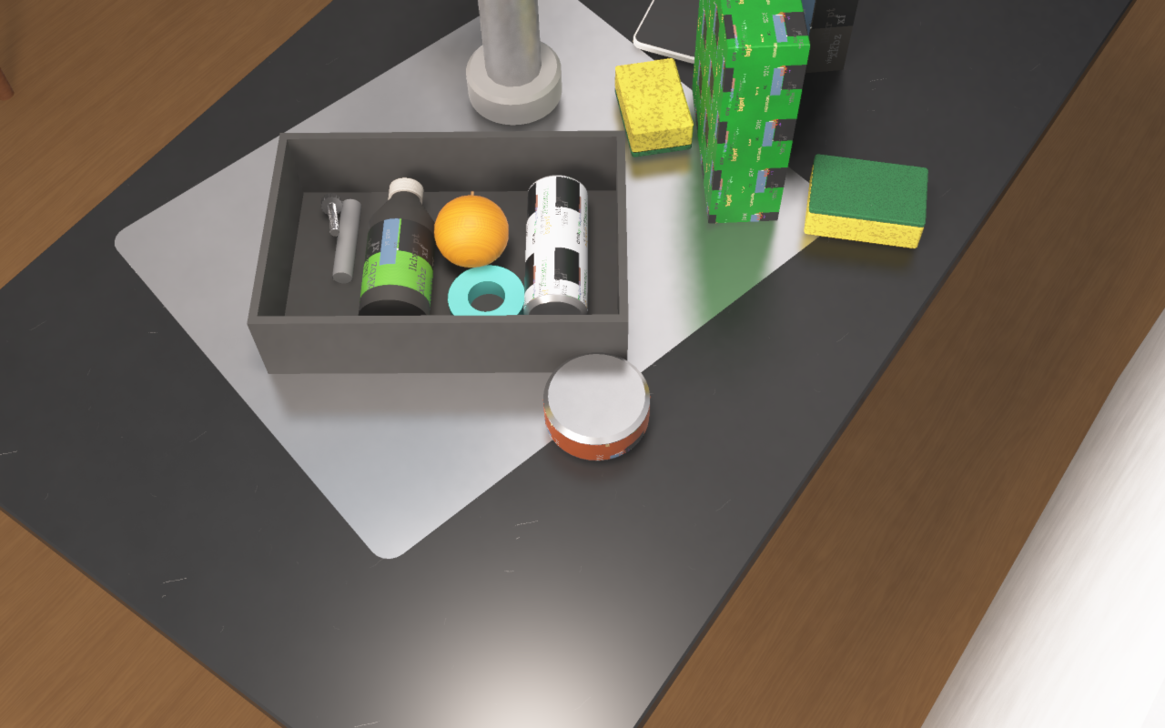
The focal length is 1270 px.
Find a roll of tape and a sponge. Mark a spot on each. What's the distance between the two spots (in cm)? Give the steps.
Roll of tape: pixel (483, 285), depth ≈ 108.4 cm
Sponge: pixel (653, 107), depth ≈ 116.6 cm
Offset in the image plane ≈ 22.6 cm
Depth offset = 116.6 − 108.4 = 8.2 cm
Total distance = √(offset in the image plane² + depth offset²) = √(22.6² + 8.2²) = 24.0 cm
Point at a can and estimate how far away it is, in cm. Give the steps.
Pixel: (596, 406)
Edge pixels: (596, 352), (596, 460)
Apparent size = 460 − 352 = 108 px
Actual size ≈ 8.8 cm
Depth = focal length × actual size / apparent size = 1270 × 8.8 / 108 = 103.5 cm
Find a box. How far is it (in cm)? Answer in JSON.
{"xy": [747, 103], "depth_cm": 100.7}
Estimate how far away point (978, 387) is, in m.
1.834
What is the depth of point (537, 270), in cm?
104.7
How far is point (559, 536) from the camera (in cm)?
97.8
